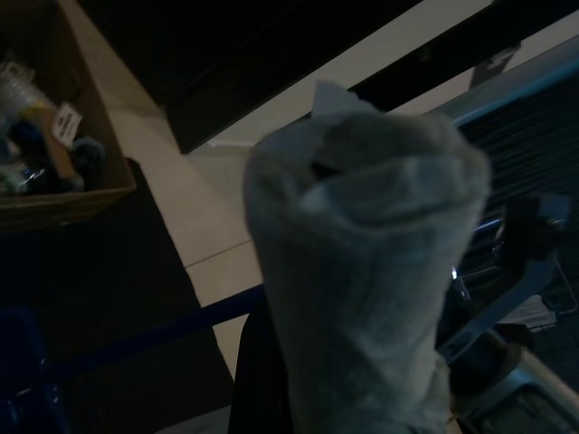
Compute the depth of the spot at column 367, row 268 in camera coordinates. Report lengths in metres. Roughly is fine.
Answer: 0.09 m, roughly.
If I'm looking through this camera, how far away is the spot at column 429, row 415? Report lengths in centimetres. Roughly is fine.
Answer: It's 7 cm away.
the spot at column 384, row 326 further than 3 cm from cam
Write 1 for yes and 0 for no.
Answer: 1
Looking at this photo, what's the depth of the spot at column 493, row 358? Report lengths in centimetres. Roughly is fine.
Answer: It's roughly 21 cm from the lens.
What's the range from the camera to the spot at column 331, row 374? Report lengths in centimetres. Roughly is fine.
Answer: Around 7 cm.
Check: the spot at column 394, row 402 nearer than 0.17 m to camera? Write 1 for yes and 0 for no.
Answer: 1
